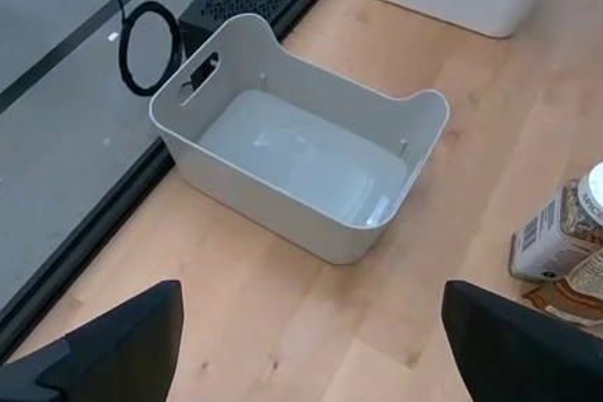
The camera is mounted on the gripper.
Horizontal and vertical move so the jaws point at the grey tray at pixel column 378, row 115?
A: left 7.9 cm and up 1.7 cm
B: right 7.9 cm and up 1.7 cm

B

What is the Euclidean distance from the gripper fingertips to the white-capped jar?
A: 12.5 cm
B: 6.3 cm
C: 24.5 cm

C

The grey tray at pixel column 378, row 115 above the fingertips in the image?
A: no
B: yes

B

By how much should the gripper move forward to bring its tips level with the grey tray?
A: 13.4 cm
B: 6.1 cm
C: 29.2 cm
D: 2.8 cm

C

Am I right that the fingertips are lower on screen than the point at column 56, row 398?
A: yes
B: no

B

